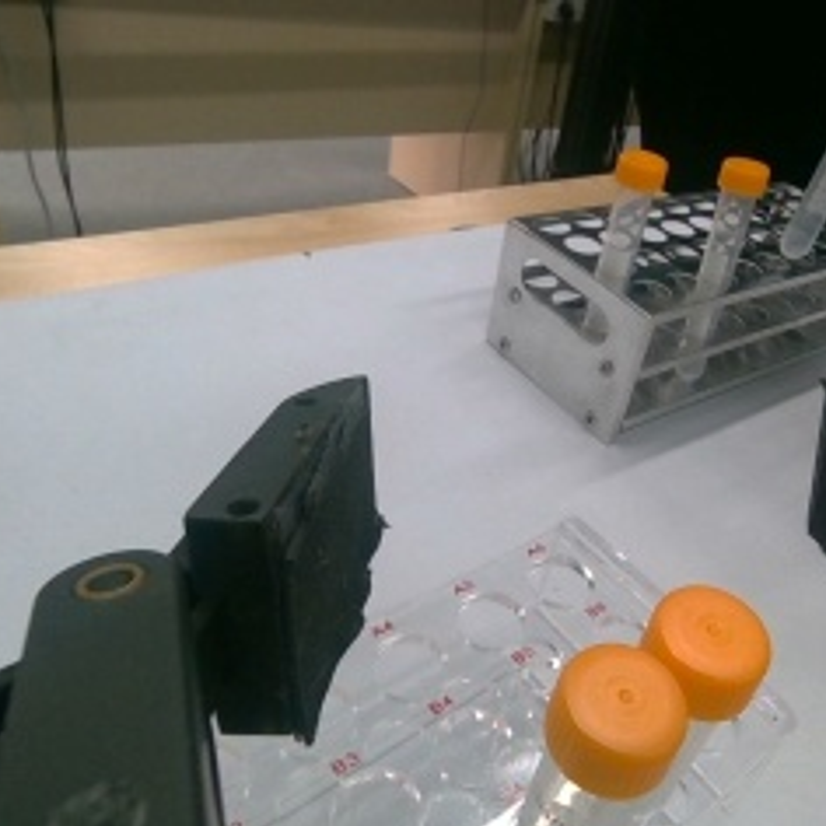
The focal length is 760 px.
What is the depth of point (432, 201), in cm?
62.2
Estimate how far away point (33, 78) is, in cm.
128.8
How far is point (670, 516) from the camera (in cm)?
33.5
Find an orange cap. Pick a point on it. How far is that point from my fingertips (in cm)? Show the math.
Where the fingertips would meet: at (584, 433), depth ~ 11.2 cm
Orange cap: at (705, 638), depth ~ 12.7 cm
Ahead = object depth - fingertip depth = 12.7 - 11.2 = 1.5 cm
Right of the fingertips ~ 2.2 cm
Down from the fingertips ~ 3.5 cm
Straight-line distance = sqrt(ahead**2 + right**2 + down**2) = sqrt(1.5**2 + 2.2**2 + 3.5**2) = 4.4 cm
